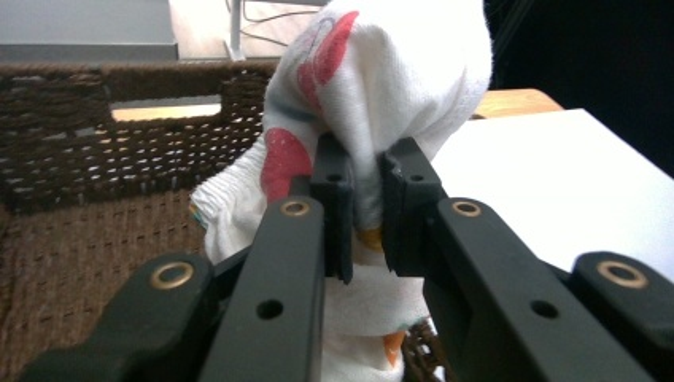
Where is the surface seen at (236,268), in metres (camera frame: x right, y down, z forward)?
(-0.022, 0.017, 0.076)

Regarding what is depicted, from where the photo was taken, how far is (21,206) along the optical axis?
0.273m

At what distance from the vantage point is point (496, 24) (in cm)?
150.9

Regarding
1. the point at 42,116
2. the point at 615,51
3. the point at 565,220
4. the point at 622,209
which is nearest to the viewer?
the point at 42,116

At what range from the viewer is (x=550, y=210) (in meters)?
0.436

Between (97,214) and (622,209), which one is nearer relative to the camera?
(97,214)

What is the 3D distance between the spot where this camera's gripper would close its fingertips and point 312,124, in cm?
2.5

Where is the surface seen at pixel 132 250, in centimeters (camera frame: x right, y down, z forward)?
(-16.1, 4.7, 27.0)

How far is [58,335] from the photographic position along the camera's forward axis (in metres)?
0.222

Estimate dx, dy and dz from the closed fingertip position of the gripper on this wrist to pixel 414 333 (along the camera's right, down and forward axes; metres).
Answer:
(0.046, 0.098, 0.117)

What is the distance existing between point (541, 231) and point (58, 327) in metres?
0.464

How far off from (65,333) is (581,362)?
0.931 ft

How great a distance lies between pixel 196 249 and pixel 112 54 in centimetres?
153.9

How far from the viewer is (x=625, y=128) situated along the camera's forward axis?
43.48 inches

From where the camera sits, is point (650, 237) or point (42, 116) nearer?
point (42, 116)

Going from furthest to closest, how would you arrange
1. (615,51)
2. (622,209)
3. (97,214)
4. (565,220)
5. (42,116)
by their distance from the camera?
(615,51)
(622,209)
(565,220)
(97,214)
(42,116)

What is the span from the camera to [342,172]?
0.091m

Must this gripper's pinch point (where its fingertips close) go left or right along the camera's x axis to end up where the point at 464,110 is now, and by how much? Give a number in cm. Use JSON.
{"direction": "right", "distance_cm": 3.6}

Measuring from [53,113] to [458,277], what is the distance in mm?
289

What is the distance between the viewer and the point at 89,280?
24.8 centimetres

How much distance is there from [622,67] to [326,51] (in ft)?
4.609

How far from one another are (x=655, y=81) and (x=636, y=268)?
135.4cm

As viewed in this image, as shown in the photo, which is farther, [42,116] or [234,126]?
[234,126]

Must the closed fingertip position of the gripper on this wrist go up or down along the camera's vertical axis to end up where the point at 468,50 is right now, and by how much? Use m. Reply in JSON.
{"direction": "up", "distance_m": 0.037}

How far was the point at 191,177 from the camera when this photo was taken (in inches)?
13.00

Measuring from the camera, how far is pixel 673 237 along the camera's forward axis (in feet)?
1.497

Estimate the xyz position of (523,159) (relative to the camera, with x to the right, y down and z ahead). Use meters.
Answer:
(0.271, -0.045, 0.498)
